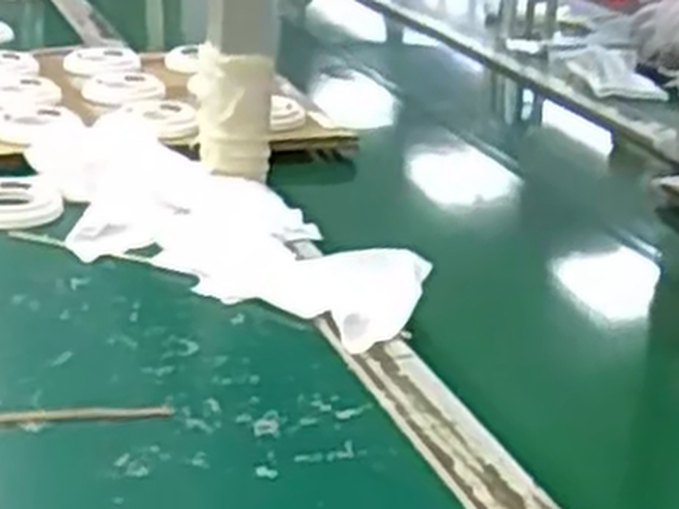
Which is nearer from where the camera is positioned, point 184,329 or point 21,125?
point 184,329

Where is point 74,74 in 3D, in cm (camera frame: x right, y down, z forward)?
(-26.4, -18.0, 123.8)

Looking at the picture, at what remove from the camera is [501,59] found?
63.89 inches

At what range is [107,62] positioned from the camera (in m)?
1.245

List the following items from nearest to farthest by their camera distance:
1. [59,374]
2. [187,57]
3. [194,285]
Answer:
[59,374]
[194,285]
[187,57]

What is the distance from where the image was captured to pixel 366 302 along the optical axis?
0.740m

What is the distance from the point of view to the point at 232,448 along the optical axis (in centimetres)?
60.0

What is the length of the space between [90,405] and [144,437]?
0.143ft

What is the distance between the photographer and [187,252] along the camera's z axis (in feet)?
2.763

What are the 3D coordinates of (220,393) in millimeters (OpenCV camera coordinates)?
(-63, 74, 654)

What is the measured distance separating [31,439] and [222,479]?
0.317 ft

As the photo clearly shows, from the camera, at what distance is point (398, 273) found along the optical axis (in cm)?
75.0

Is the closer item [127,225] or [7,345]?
[7,345]

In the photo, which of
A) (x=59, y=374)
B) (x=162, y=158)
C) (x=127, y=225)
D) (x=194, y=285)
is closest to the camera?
(x=59, y=374)

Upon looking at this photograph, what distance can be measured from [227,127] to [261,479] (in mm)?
423

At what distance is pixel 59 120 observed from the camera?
103.7 cm

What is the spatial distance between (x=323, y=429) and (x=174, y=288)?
196 millimetres

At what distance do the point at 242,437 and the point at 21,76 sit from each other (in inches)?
26.72

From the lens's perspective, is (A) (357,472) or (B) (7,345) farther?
(B) (7,345)

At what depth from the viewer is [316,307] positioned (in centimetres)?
75.0

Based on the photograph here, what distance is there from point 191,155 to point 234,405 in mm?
370

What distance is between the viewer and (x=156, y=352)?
69.3 cm

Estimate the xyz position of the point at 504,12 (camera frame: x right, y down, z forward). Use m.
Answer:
(0.226, -0.330, 1.689)
